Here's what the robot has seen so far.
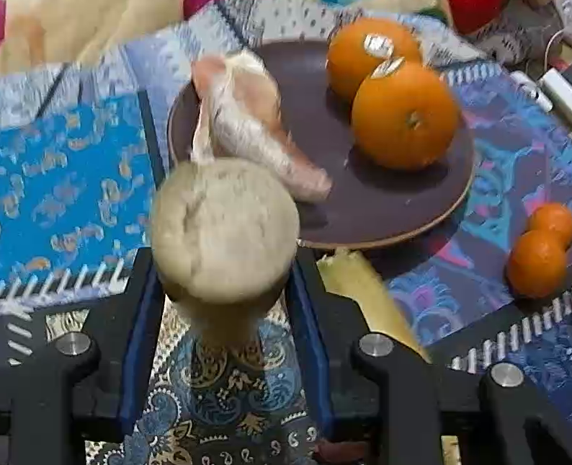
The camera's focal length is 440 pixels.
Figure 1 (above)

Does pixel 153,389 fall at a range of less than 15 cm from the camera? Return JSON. {"answer": false}
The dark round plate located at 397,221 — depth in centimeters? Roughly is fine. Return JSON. {"answer_cm": 23}
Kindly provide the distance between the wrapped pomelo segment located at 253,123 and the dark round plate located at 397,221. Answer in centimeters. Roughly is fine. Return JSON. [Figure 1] {"answer_cm": 9}
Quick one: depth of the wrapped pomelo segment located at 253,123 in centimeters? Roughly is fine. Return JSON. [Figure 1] {"answer_cm": 22}
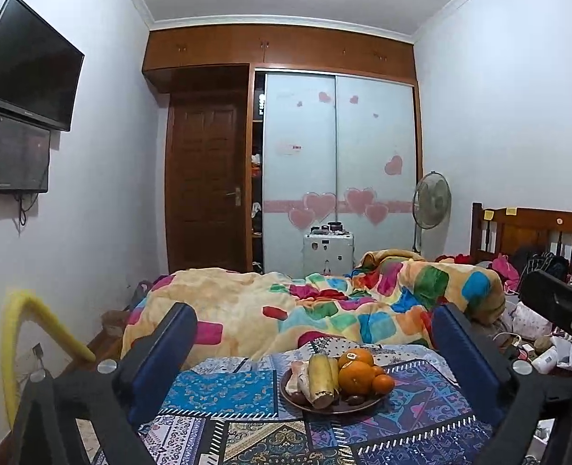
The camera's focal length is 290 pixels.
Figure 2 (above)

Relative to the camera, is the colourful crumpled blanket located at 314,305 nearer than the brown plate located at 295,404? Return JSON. {"answer": false}
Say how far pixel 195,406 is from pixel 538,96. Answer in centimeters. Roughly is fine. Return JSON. {"answer_cm": 191}
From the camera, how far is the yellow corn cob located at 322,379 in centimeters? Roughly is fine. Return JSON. {"answer_cm": 41}
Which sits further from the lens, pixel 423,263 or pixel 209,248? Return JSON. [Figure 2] {"answer": "pixel 209,248"}
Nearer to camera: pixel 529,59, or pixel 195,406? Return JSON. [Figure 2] {"answer": "pixel 195,406"}
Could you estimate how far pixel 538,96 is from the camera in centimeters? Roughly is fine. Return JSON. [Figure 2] {"answer_cm": 98}
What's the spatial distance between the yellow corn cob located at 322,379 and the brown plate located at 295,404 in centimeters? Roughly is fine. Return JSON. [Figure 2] {"answer_cm": 6}
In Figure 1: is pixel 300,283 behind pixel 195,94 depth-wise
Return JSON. {"answer": false}
